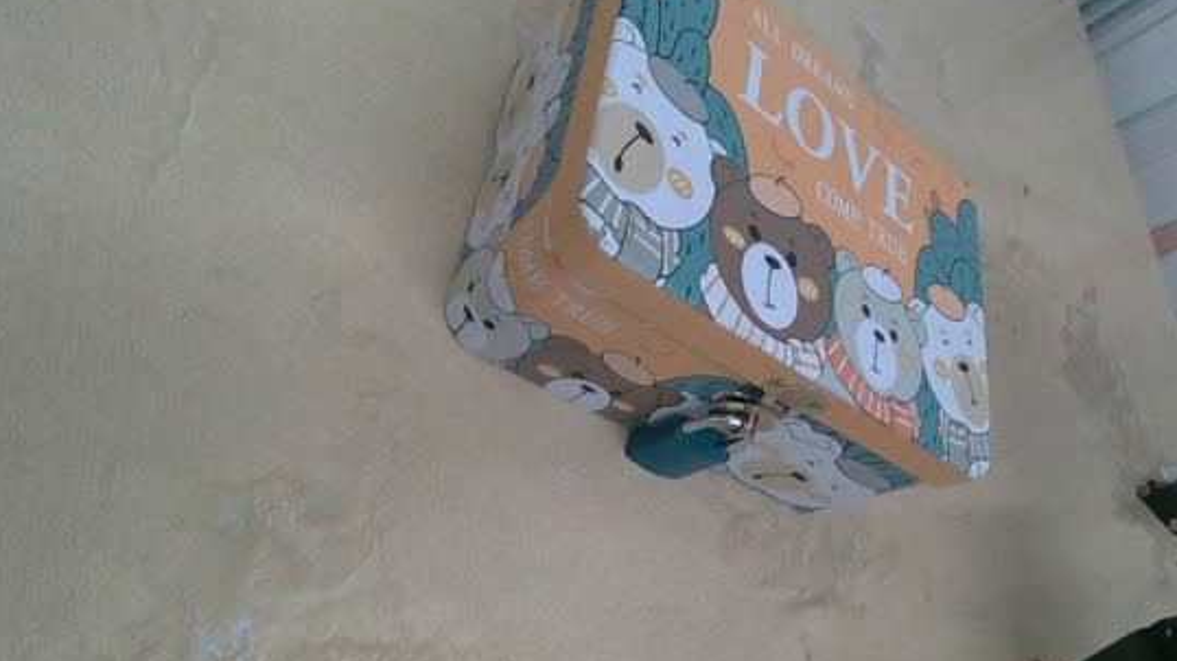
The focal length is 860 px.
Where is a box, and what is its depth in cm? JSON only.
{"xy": [705, 217], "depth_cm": 22.7}
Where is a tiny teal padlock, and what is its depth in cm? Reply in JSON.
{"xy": [677, 447], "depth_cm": 27.3}
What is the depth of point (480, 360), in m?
0.259
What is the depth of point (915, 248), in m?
0.293
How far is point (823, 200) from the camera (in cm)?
26.6
